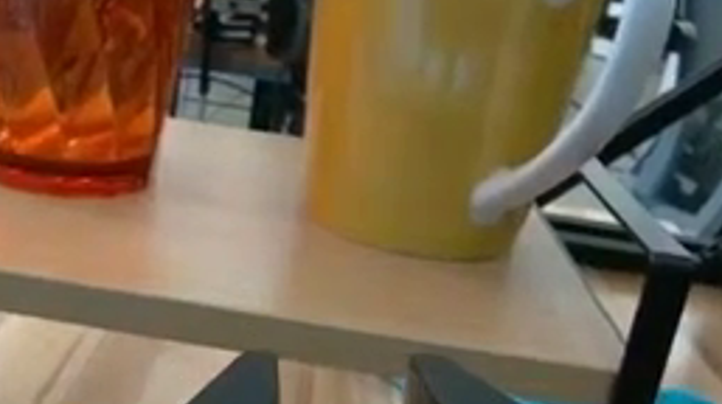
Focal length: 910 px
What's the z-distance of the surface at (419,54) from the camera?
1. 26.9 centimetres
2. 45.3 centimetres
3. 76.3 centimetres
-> 1. 26.9 centimetres
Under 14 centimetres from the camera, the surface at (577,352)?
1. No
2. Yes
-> 1. No
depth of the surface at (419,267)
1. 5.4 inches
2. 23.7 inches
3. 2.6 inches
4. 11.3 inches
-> 4. 11.3 inches
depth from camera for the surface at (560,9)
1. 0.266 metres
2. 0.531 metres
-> 1. 0.266 metres
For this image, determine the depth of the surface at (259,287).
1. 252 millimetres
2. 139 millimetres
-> 1. 252 millimetres
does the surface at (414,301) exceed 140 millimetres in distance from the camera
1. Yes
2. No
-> 1. Yes
